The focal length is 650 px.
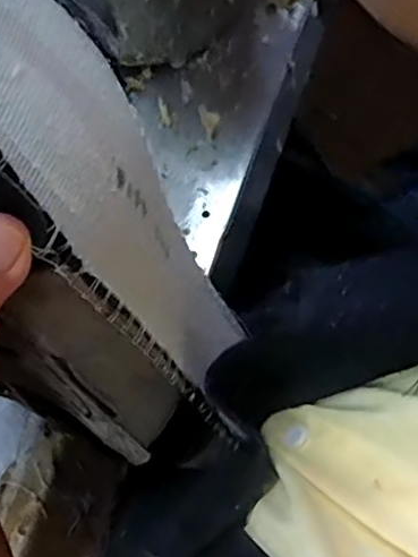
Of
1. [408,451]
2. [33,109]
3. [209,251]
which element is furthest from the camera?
[209,251]

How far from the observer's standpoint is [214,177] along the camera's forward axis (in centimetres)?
43.4

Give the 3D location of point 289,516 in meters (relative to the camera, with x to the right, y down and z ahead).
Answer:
(0.027, 0.083, 0.226)

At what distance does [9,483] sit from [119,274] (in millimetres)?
215

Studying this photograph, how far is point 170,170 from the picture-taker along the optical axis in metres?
0.437

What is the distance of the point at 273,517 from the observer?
23.1 centimetres

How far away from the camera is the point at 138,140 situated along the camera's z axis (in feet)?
0.844

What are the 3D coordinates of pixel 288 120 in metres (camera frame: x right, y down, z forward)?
(0.052, -0.109, 0.465)

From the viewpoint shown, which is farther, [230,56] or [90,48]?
[230,56]

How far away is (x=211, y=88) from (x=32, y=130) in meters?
0.275

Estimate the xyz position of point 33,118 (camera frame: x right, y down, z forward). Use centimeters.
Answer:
(-5.5, -4.9, 19.7)

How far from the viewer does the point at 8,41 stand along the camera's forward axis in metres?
0.200

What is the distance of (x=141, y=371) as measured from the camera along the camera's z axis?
0.254 m

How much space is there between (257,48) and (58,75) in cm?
27.5

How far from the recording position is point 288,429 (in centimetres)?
27.2

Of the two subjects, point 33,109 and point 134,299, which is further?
point 134,299

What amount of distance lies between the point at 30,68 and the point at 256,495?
6.69 inches

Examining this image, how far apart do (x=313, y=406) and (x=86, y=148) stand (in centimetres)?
13.7

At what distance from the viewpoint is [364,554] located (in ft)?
0.680

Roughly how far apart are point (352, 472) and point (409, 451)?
0.074 feet

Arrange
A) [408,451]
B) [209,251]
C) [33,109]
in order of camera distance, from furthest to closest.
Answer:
[209,251] → [408,451] → [33,109]

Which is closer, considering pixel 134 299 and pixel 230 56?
pixel 134 299

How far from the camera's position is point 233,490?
25.1cm
